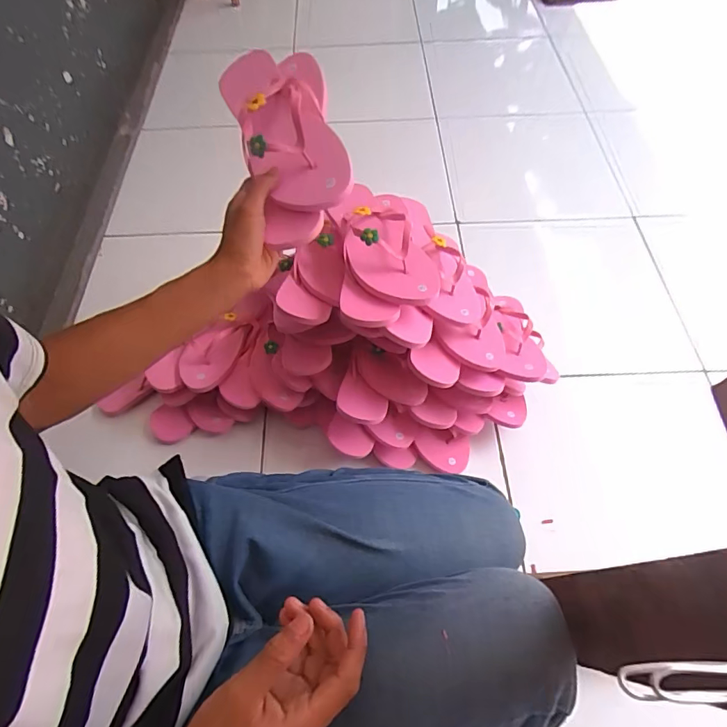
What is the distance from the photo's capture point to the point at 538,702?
0.324 metres

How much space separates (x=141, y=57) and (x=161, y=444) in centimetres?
109.3

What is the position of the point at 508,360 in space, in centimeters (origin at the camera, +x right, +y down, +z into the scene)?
(21.0, -0.5, 66.2)

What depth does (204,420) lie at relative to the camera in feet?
2.464

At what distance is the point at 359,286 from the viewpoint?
56.5 centimetres

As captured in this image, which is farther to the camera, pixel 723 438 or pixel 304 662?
pixel 723 438

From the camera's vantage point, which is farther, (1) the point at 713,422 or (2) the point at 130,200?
(2) the point at 130,200

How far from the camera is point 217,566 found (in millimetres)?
434

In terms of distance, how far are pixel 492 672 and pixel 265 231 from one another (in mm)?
433

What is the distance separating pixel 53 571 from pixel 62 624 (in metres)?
0.030

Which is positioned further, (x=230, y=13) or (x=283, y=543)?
(x=230, y=13)

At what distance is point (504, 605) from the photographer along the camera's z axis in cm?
35.7

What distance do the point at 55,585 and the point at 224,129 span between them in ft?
3.787

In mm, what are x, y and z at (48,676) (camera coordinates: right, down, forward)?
(-168, 167, 244)

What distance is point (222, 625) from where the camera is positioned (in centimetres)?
39.9

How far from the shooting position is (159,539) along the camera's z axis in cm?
42.0

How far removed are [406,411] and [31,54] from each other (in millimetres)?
967

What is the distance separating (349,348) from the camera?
27.32 inches

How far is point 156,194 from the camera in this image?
1.308 m

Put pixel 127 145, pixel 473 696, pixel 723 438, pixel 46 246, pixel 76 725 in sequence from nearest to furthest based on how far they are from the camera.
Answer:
pixel 76 725 → pixel 473 696 → pixel 723 438 → pixel 46 246 → pixel 127 145

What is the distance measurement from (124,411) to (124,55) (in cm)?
95.1

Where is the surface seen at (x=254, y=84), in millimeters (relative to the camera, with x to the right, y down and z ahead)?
(-126, -322, 528)

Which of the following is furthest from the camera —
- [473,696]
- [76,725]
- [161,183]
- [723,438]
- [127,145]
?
[161,183]
